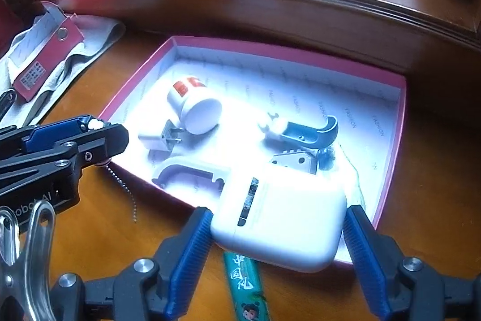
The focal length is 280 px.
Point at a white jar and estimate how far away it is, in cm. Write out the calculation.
Pixel: (196, 107)
Edge pixels: (179, 119), (209, 89)
Apparent span = √((209 − 179)² + (119 − 89)²) = 42 px
Real span ≈ 3.7 cm
Distance = focal length × real span / apparent span = 280 × 3.7 / 42 = 24.7 cm
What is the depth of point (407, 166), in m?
0.22
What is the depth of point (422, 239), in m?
0.18
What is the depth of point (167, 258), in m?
0.08
